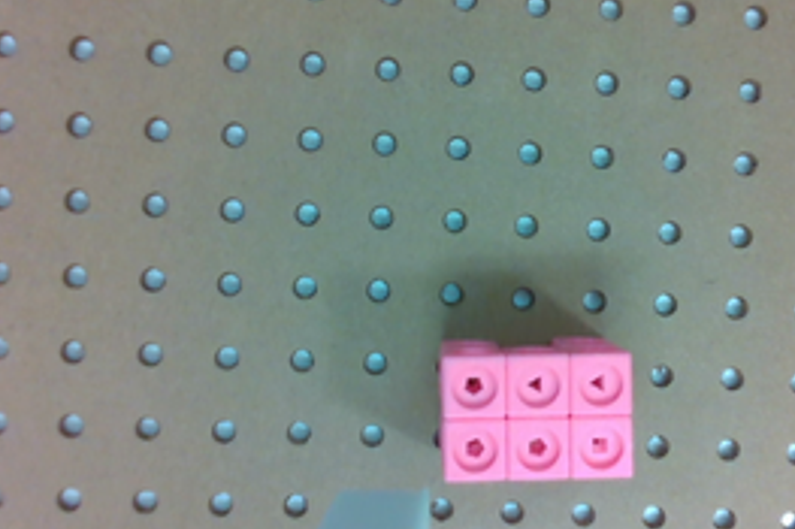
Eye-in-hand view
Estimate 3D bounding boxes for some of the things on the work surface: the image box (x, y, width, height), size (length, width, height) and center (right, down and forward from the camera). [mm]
pink plastic block: [438, 342, 67, 78], [22, 20, 41], [23, 36, 303] mm

